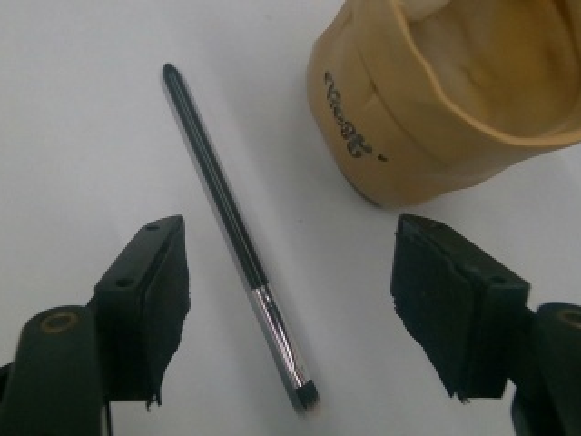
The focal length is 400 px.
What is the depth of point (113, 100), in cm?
16.9
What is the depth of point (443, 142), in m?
0.103
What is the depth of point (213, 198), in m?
0.165
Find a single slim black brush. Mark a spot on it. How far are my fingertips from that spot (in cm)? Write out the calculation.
Where the fingertips would meet: at (286, 240), depth ~ 11.2 cm
Single slim black brush: at (233, 218), depth ~ 16.1 cm
Ahead = object depth - fingertip depth = 16.1 - 11.2 = 4.9 cm
Right of the fingertips ~ -1.8 cm
Down from the fingertips ~ -0.6 cm
Straight-line distance = sqrt(ahead**2 + right**2 + down**2) = sqrt(4.9**2 + (-1.8)**2 + (-0.6)**2) = 5.3 cm
